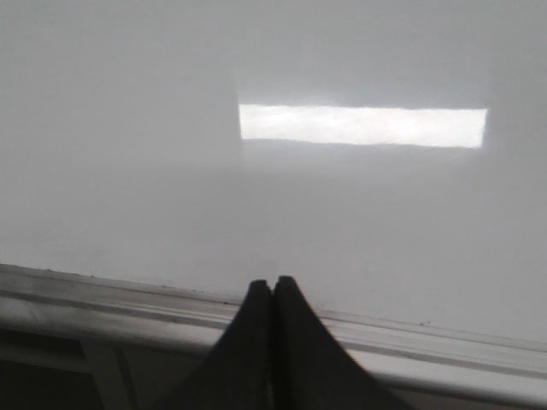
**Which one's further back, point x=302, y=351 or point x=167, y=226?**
point x=167, y=226

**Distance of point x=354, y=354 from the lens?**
16.4 cm

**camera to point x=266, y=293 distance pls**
10.3 cm

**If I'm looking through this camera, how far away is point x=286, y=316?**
9.1 cm

